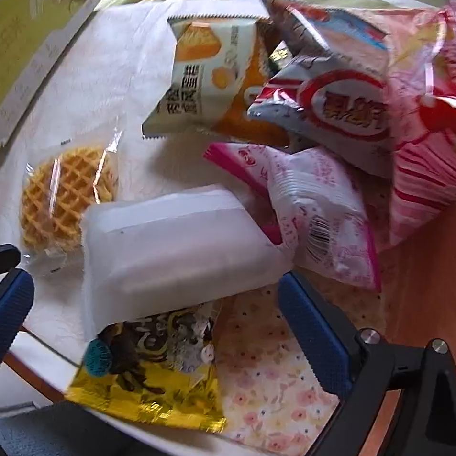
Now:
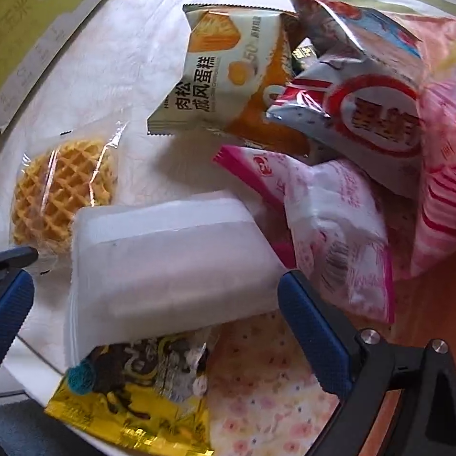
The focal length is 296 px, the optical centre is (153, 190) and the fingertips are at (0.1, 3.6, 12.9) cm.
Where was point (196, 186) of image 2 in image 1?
[189, 182]
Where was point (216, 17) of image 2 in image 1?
[198, 29]
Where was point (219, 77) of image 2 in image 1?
[204, 82]
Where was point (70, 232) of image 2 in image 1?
[78, 230]
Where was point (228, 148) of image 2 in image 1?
[216, 145]
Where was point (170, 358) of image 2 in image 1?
[179, 331]
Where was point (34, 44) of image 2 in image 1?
[29, 60]
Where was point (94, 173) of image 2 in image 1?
[96, 176]
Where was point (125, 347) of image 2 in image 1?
[137, 326]
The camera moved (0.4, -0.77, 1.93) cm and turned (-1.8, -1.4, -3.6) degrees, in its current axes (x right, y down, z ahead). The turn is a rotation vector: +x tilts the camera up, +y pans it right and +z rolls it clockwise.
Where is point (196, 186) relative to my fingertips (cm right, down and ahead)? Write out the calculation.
In image 1: (189, 182)
Lens distortion: small
With the camera's turn undone = (189, 182) rotated by (1.8, 1.4, 3.6) degrees = (197, 175)
Disparity in y = 175 − 186 = -11 px
Pixels from centre = 175 − 190 = -15 px
Depth = (focal length × move down − pixels from centre × move ahead) ÷ disparity = (296 × (-0.77) − (-15) × 1.93) ÷ (-11) = (-227.92 − (-28.95)) ÷ (-11) = -198.97 ÷ (-11) = 18.1 cm
Right of the camera = (x − centre x) × depth ÷ focal length = (196 − 153) × 18.1 ÷ 296 = 2.6 cm
Down from the camera = (y − centre y) × depth ÷ focal length = (186 − 190) × 18.1 ÷ 296 = -0.2 cm
Offset = (right, down, depth) − fingertips = (2.6, -0.2, 18.1) − (0.1, 3.6, 12.9) = (2.5, -3.8, 5.2) cm
Would closing now pinch that exact spot? no
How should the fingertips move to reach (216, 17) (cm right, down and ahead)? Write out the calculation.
In image 1: (198, 29)
Lens distortion: too large to triangulate
Estimated depth ≈ 16.5 cm
Right of the camera ≈ 4.1 cm
Down from the camera ≈ -11.2 cm
Offset = (right, down, depth) − fingertips = (4.1, -11.2, 16.5) − (0.1, 3.6, 12.9) = (4.0, -14.8, 3.6) cm
Would closing now pinch that exact spot? no
